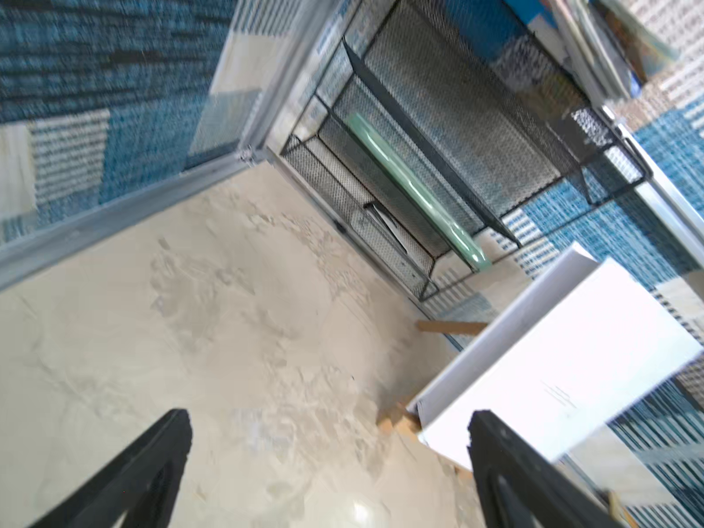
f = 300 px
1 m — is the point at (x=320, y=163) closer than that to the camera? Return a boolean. true
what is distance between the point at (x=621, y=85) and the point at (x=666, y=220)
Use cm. 30.3 cm
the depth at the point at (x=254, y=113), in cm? 52.7 cm
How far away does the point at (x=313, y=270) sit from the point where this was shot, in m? 0.489 m
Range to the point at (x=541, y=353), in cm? 31.8 cm
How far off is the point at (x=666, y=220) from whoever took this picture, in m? 0.419 m
